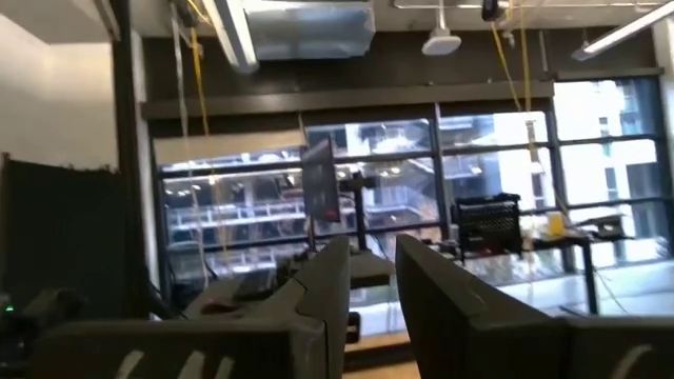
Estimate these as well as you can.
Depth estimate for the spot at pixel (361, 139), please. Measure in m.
It's roughly 3.94 m from the lens.
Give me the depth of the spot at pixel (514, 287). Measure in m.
Around 4.00 m.
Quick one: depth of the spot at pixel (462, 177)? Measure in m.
4.13 m.
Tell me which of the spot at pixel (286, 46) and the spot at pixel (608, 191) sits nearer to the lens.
Going with the spot at pixel (286, 46).
